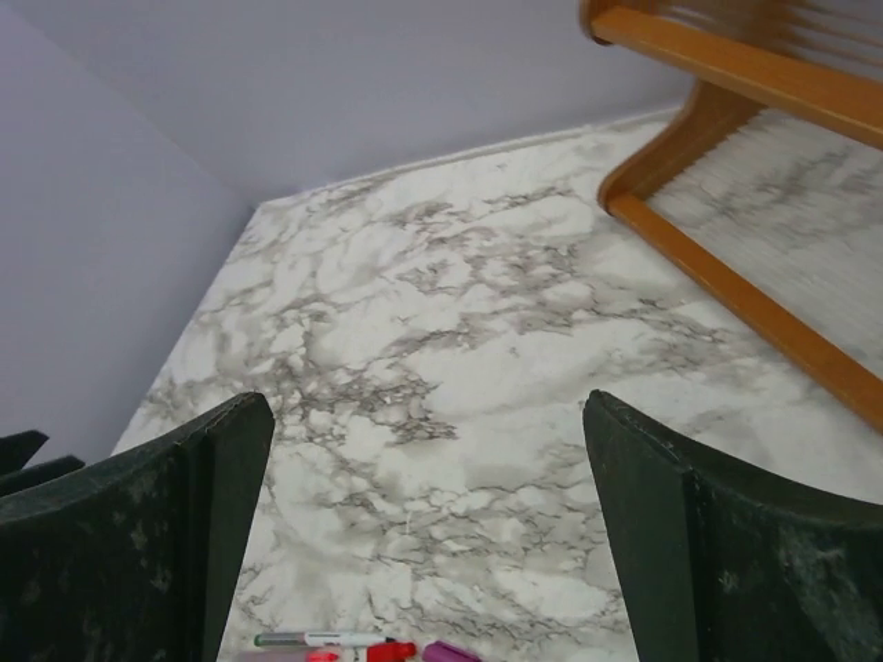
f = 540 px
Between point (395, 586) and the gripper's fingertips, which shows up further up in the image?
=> The gripper's fingertips are further up in the image.
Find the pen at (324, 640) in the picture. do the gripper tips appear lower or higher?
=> The gripper tips are higher in the picture.
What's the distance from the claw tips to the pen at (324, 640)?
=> I'd put it at 32.6 centimetres.
